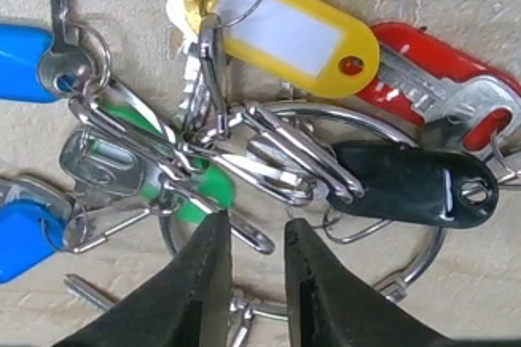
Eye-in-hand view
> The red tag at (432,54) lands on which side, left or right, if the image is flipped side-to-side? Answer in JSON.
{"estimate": "left"}
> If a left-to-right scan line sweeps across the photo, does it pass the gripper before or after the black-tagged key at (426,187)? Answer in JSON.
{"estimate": "before"}
